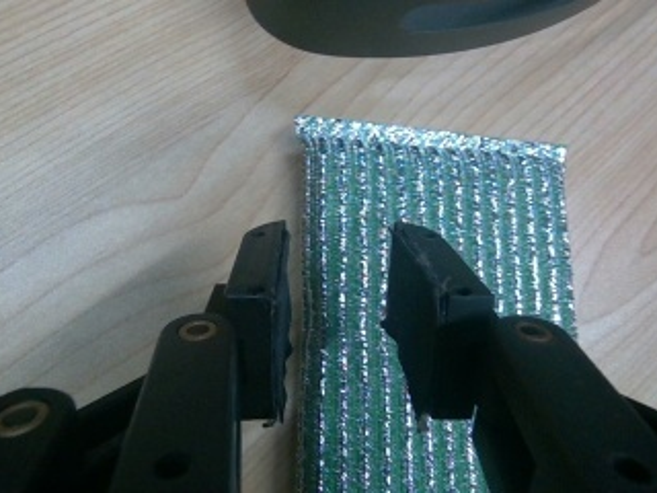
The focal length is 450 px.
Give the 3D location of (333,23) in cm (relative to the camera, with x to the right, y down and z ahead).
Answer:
(0.2, -7.3, 14.7)

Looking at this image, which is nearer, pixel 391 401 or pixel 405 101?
pixel 391 401

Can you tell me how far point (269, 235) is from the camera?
0.098 metres

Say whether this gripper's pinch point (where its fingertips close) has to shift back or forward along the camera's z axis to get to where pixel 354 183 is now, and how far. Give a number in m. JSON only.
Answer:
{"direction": "forward", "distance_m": 0.026}

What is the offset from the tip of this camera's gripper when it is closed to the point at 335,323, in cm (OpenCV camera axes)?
(0.0, 1.5, 1.7)

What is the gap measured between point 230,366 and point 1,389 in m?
0.096

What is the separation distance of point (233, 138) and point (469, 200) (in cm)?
8.1

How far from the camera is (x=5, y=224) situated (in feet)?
0.413

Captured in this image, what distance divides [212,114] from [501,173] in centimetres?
10.1

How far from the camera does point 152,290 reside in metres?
0.132

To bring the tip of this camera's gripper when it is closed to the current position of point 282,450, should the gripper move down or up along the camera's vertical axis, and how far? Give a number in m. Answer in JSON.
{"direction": "down", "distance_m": 0.053}

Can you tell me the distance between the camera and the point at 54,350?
4.82 inches

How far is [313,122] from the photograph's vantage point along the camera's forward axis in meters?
0.144

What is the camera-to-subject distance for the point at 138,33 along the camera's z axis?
0.147 metres

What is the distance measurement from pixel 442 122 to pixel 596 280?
0.079 m

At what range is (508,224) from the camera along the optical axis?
0.152m

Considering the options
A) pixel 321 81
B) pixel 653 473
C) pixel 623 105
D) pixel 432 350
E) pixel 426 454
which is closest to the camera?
pixel 653 473

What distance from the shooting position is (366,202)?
139 mm

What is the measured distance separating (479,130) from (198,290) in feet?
0.380

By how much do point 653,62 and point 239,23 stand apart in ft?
0.561

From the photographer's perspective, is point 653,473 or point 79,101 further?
point 79,101

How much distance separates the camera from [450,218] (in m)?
0.147

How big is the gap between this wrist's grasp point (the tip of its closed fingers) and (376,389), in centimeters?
4.3

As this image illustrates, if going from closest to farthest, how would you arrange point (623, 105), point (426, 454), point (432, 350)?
point (432, 350)
point (426, 454)
point (623, 105)

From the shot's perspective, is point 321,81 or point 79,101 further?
point 321,81

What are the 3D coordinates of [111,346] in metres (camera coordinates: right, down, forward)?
(-0.064, 0.029, 0.126)

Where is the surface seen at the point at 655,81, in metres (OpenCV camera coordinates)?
(0.134, -0.068, 0.192)
